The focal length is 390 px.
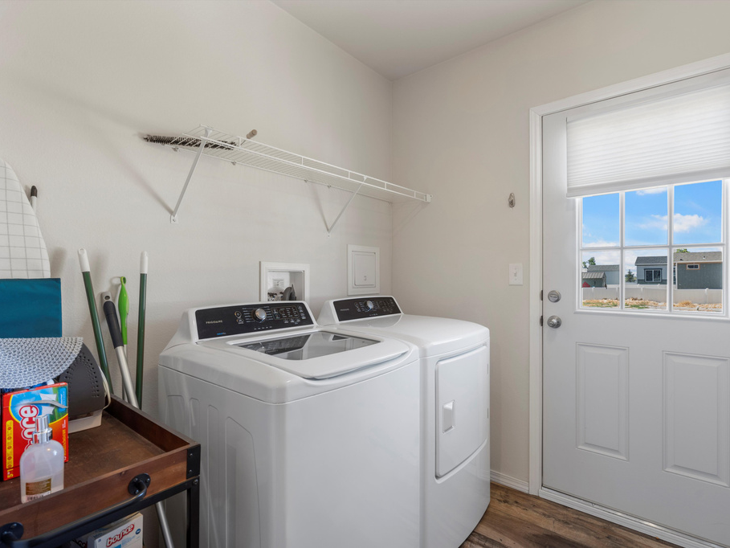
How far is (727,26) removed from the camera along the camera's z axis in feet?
5.20

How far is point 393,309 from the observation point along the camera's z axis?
2293 millimetres

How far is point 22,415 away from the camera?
0.86m

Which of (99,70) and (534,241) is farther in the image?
(534,241)

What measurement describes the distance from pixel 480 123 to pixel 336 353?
5.64 ft

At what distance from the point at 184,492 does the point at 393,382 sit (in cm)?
83

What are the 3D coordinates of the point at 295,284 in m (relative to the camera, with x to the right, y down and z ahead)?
(-0.37, 0.06, 2.12)

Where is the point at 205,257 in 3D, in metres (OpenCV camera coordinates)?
(-0.69, -0.07, 1.72)

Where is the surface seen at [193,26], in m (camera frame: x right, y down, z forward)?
(-0.72, -1.03, 1.67)

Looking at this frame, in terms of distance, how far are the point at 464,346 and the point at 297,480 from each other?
91 cm

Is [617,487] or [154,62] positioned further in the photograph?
[617,487]

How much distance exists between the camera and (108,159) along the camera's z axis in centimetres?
145

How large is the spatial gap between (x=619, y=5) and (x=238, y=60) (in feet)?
5.91

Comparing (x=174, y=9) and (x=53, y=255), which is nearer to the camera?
(x=53, y=255)

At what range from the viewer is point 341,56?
2.37m

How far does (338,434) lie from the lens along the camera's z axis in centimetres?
113

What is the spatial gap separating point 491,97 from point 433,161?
49 cm

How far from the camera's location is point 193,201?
1681 millimetres

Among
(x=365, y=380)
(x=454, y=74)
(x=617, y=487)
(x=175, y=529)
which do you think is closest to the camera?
(x=365, y=380)

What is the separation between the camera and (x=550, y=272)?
2064 mm

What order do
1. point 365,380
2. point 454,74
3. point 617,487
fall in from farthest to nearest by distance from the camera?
point 454,74 → point 617,487 → point 365,380

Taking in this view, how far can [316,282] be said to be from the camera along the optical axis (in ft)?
7.18

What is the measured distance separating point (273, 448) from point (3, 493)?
528 millimetres
